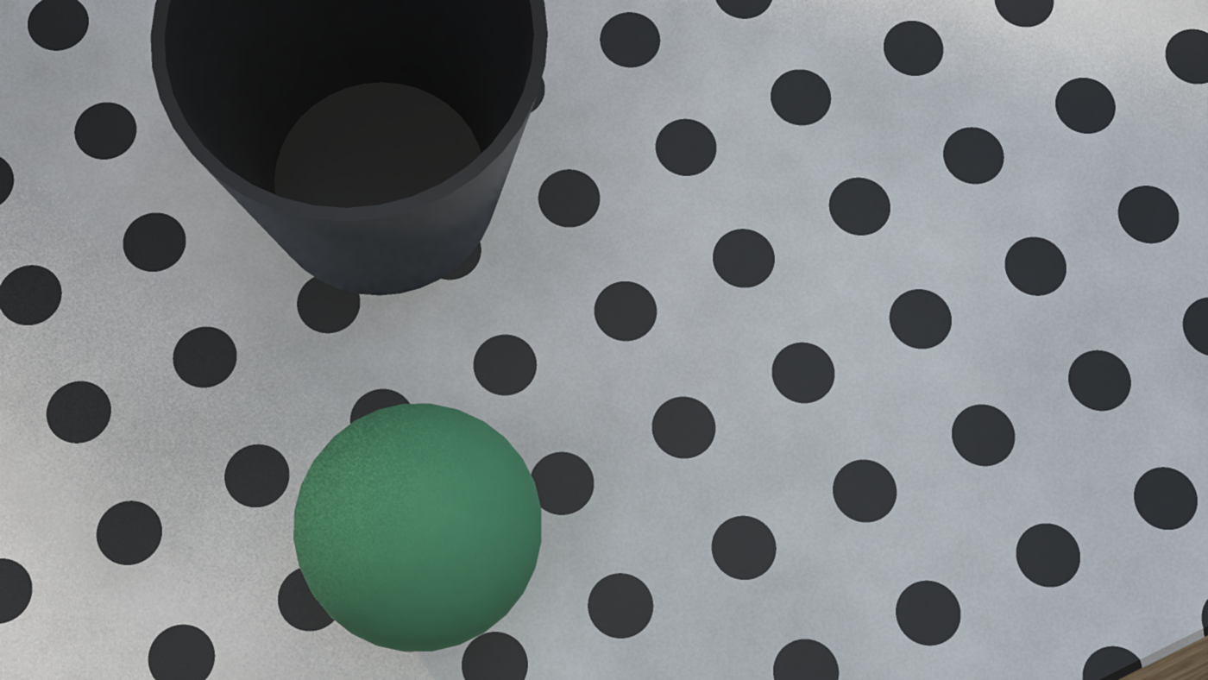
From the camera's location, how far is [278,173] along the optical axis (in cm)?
52.3

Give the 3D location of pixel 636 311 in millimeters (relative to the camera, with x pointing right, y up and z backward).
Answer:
(8, 7, -519)

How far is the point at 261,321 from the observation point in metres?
0.516

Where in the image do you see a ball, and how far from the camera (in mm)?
(418,527), 445 mm

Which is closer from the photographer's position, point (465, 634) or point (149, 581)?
point (465, 634)

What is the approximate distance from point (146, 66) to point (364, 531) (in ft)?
0.518

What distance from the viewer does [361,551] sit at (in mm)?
447

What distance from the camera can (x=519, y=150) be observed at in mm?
531

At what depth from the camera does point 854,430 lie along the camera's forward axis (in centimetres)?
51.2

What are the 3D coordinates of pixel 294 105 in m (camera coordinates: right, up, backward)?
(-0.078, 0.059, -0.522)

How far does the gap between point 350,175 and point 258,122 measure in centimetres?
2.9

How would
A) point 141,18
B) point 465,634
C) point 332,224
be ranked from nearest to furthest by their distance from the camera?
point 332,224 < point 465,634 < point 141,18

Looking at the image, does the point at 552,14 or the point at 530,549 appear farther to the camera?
the point at 552,14

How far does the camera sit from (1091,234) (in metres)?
0.529

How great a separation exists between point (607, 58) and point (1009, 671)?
18.6 centimetres

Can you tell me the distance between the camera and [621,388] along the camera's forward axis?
514 millimetres

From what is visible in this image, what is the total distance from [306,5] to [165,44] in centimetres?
6.0

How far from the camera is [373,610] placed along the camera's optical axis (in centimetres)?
45.1
